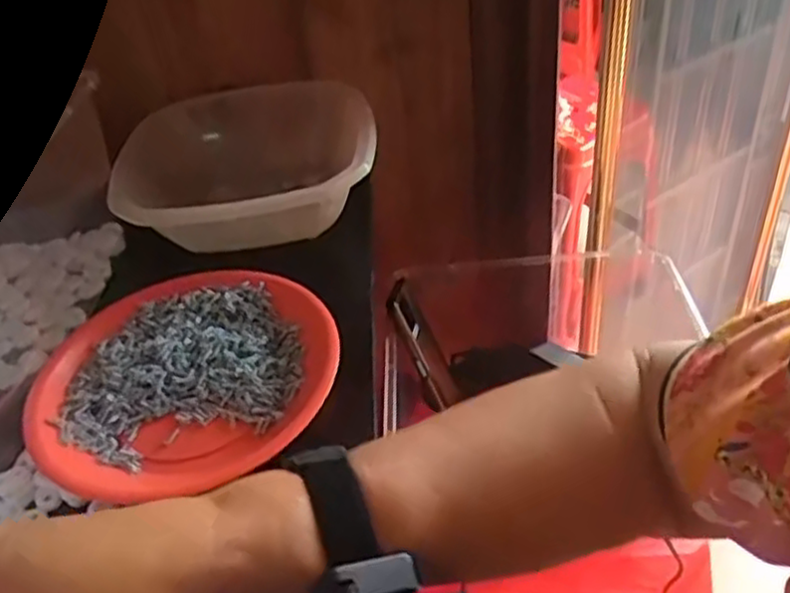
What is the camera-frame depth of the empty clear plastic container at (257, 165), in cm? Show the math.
Edges: (108, 185), (376, 150)
True span parallel to the image plane ≈ 22.9 cm
Span in pixels = √((376 − 108)² + (185 − 150)²) = 270 px
Focal length ≈ 720 px
Distance = focal length × true span / span in pixels = 720 × 22.9 / 270 = 61.1 cm
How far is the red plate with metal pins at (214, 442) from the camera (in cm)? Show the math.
Edges: (27, 451), (334, 318)
True span parallel to the image plane ≈ 21.9 cm
Span in pixels = √((334 − 27)² + (451 − 318)²) = 335 px
Distance = focal length × true span / span in pixels = 720 × 21.9 / 335 = 47.1 cm
